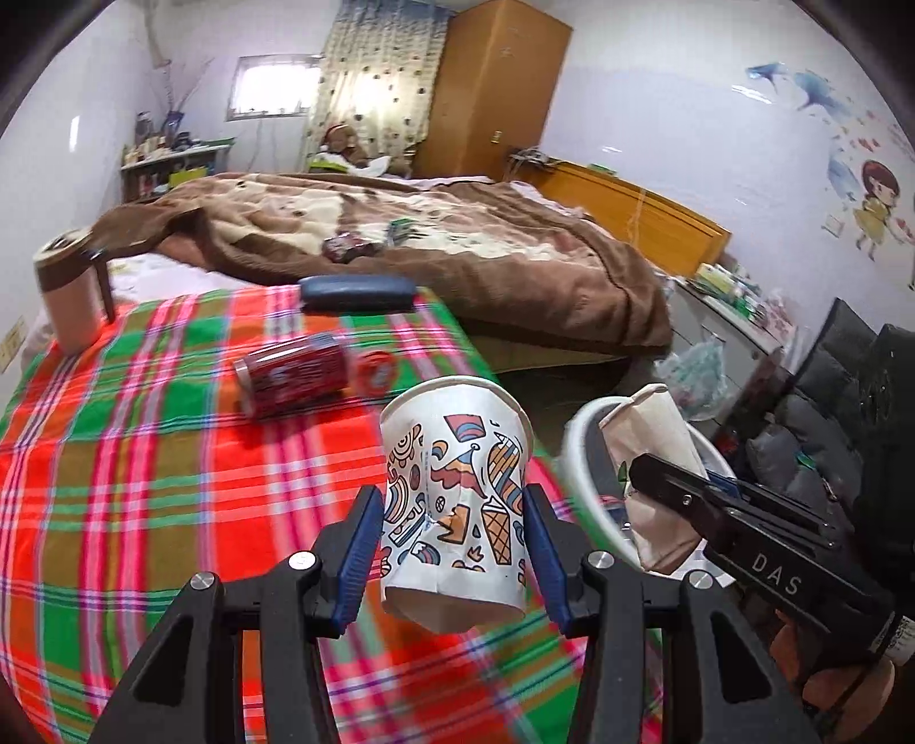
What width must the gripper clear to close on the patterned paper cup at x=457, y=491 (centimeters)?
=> Something like 4 cm.
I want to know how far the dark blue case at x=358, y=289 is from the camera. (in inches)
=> The depth is 15 in.
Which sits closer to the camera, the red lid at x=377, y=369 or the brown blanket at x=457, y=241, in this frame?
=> The red lid, by the look of it.
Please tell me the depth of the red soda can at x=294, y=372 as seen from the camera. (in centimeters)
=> Roughly 23 cm.
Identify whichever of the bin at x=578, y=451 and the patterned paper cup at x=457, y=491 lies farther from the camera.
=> I think the bin.
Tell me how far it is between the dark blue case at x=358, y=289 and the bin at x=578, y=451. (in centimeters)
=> My estimate is 29 cm.
